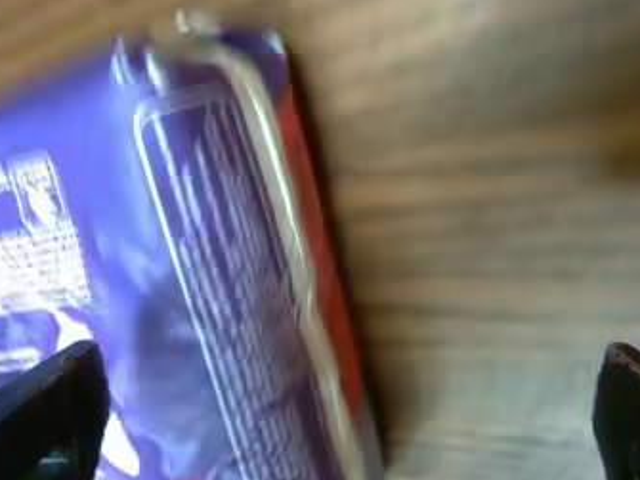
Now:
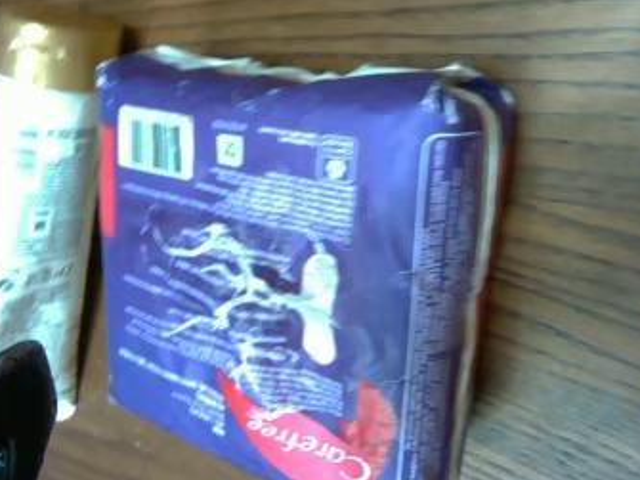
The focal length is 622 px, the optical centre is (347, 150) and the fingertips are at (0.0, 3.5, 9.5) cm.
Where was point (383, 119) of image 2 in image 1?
[71, 115]
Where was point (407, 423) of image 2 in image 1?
out of view
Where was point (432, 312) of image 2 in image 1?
[237, 353]
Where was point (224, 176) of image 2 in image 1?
out of view
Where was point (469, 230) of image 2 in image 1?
[252, 223]
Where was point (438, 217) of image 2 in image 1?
[194, 220]
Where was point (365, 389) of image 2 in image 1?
out of view
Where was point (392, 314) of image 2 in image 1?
[184, 375]
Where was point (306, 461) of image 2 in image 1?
out of view
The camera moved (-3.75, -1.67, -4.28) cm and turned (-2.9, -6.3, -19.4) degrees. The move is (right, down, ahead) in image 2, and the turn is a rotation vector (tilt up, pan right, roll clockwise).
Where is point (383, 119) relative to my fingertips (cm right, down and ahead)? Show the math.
Match in image 1: (71, 115)
Lens distortion: small
Without the rotation = (71, 115) rotated by (2.9, 6.3, 19.4) degrees = (178, 10)
Disparity in x = 178 − 383 = -205 px
Pixels from centre = 178 − 347 = -169 px
Depth = (focal length × move right − pixels from centre × move ahead) / disparity = (622 × (-3.75) − (-169) × (-4.28)) / (-205) = (-2332.5 − 723.32) / (-205) = -3055.82 / (-205) = 14.9 cm
Right of the camera = (x − centre x) × depth / focal length = (383 − 347) × 14.9 / 622 = 0.9 cm
Down from the camera = (y − centre y) × depth / focal length = (119 − 150) × 14.9 / 622 = -0.7 cm
From the fingertips = (right, down, depth) − fingertips = (0.9, -0.7, 14.9) − (0.0, 3.5, 9.5) = (0.9, -4.2, 5.4) cm
Would closing now pinch that exact spot? no
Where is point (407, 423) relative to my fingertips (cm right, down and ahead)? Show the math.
Match in image 1: out of view, so can't triangulate
Estimated depth ≈ 15.7 cm
Right of the camera = (x − centre x) × depth / focal length = (407 − 347) × 15.7 / 622 = 1.5 cm
Down from the camera = (y − centre y) × depth / focal length = (423 − 150) × 15.7 / 622 = 6.9 cm
From the fingertips = (right, down, depth) − fingertips = (1.5, 6.9, 15.7) − (0.0, 3.5, 9.5) = (1.5, 3.4, 6.2) cm
Would closing now pinch that exact spot? no
